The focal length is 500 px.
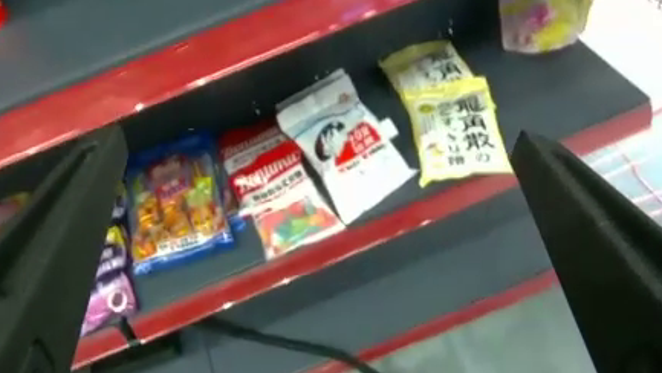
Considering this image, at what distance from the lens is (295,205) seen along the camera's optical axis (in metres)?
0.774

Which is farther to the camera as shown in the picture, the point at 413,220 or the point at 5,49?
the point at 413,220

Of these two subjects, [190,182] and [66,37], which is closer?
[66,37]

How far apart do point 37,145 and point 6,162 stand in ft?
0.106

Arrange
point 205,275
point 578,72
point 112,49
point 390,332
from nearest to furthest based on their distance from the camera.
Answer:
point 112,49, point 205,275, point 578,72, point 390,332

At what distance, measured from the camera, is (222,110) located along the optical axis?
888 mm

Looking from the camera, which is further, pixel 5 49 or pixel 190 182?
pixel 190 182

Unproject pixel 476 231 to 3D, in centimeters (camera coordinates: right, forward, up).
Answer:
(33.0, 118.8, -10.3)

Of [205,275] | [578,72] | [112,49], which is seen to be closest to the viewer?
[112,49]

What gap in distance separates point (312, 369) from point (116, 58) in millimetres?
849

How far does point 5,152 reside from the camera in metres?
0.414

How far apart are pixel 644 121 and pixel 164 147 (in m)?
0.792

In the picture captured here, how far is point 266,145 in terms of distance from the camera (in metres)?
0.853

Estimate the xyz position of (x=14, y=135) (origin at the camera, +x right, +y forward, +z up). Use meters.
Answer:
(-0.276, 0.411, 0.044)

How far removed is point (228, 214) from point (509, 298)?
68.6 cm

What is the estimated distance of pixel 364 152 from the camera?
79.5 cm

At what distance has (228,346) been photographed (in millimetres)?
1127

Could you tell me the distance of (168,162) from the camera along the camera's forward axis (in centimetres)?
84.2

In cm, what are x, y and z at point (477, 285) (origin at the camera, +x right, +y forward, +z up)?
(31.6, 113.0, -21.4)

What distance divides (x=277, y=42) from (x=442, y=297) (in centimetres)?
83.7

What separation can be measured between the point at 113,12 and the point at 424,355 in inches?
38.78

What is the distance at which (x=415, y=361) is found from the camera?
3.808 ft

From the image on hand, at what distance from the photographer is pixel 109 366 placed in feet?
3.712
